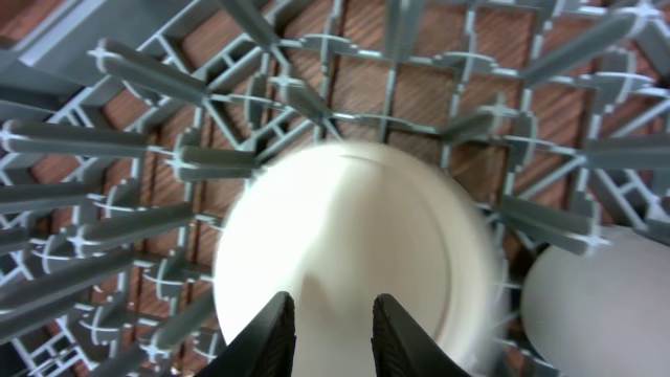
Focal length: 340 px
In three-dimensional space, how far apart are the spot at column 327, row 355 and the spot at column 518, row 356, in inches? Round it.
5 inches

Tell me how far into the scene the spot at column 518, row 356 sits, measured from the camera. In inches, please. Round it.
8 inches

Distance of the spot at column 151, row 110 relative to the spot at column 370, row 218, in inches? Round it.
6 inches

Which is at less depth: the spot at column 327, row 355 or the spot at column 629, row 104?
the spot at column 327, row 355

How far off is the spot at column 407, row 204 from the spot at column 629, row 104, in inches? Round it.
6 inches

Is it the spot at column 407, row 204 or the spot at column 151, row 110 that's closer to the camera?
the spot at column 407, row 204

